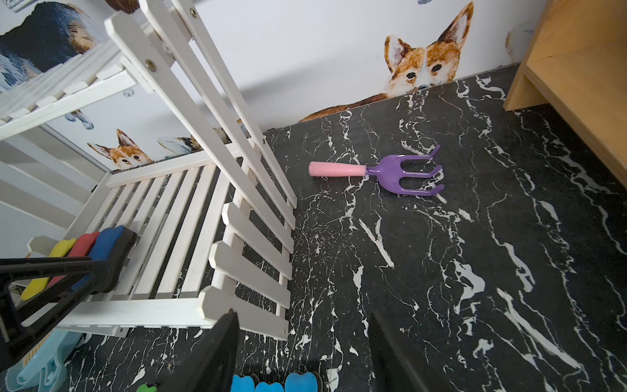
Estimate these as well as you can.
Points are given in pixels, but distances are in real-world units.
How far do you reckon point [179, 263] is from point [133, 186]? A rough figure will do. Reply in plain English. I get 9 inches.
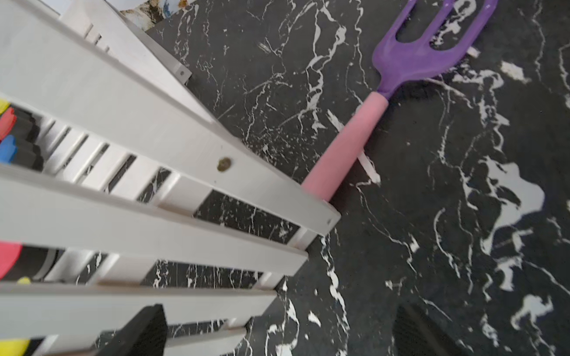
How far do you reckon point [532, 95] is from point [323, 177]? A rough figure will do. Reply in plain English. I get 6 inches.
